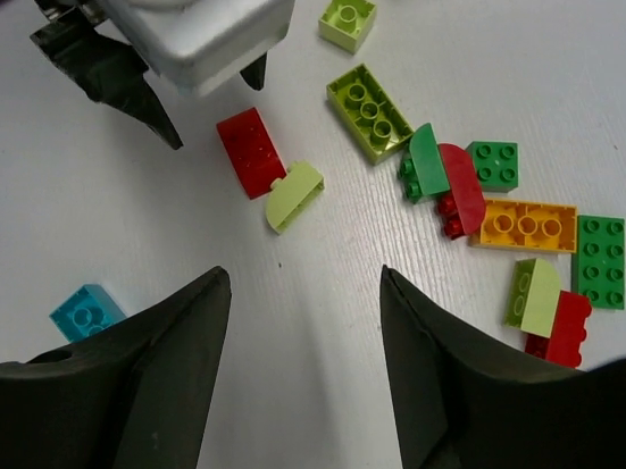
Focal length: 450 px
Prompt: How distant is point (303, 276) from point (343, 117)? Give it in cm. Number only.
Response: 11.8

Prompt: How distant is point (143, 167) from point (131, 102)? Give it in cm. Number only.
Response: 14.6

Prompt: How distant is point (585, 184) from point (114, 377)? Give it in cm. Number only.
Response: 34.1

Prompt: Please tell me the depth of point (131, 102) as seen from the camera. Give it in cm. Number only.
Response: 19.7

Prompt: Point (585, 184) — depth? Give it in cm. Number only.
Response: 31.6

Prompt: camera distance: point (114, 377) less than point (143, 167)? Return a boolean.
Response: True

